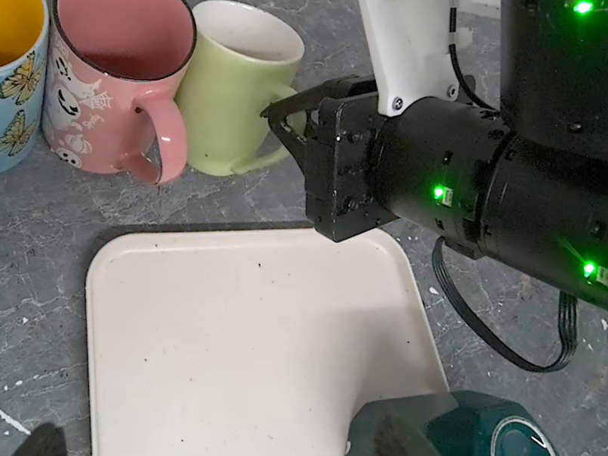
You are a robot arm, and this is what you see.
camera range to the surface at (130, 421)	31.5 centimetres
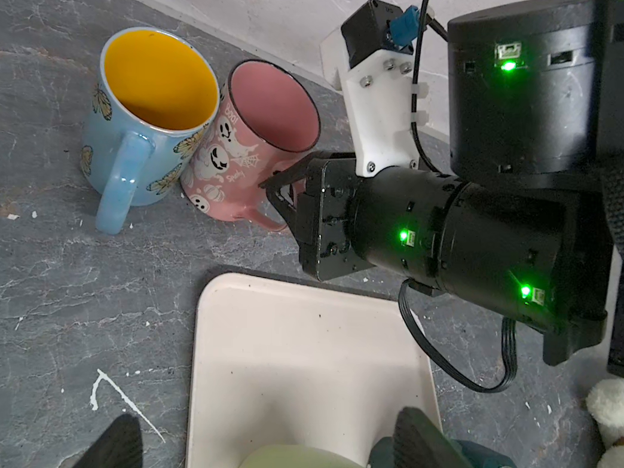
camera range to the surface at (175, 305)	33.1 centimetres
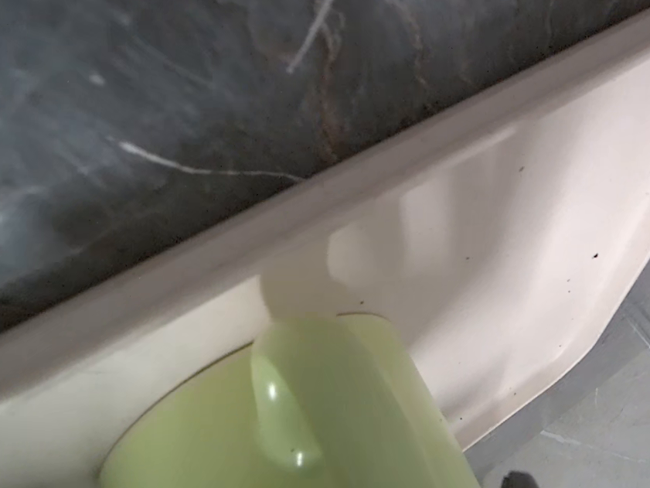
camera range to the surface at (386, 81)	8.4 centimetres
